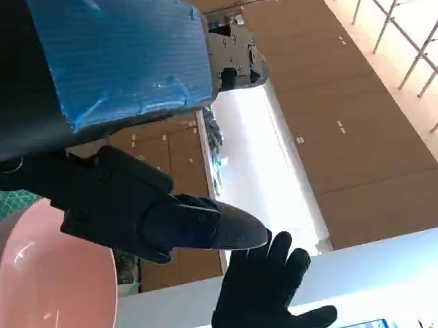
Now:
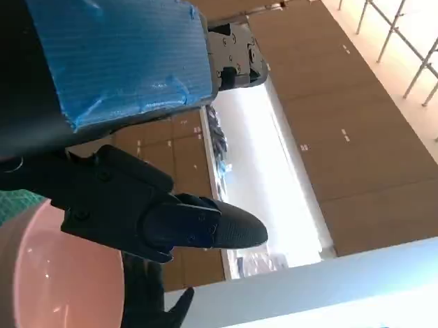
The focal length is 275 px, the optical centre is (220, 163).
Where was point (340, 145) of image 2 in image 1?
[336, 137]
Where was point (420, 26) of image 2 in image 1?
[416, 15]
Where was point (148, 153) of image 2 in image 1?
[142, 147]
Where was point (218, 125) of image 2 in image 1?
[213, 119]
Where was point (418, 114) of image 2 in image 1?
[414, 106]
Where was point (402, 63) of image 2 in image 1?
[398, 54]
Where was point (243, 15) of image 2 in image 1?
[237, 6]
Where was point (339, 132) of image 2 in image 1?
[335, 124]
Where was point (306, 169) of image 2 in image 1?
[302, 161]
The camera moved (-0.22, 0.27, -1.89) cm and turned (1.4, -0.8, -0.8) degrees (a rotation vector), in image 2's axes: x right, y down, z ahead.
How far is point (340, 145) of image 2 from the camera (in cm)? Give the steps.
Same point in image 1: (336, 137)
Lens distortion: small
Without the rotation = (336, 137) rotated by (-1.4, 0.8, 0.8) degrees = (341, 145)
Parallax in x = 341 − 340 = 1 px, too small to triangulate
Depth ≈ 206.7 cm
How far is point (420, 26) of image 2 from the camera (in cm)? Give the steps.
Same point in image 1: (416, 15)
Lens distortion: small
Without the rotation = (416, 15) rotated by (-1.4, 0.8, 0.8) degrees = (421, 25)
Parallax in x = 421 − 420 = 1 px, too small to triangulate
Depth ≈ 275.1 cm
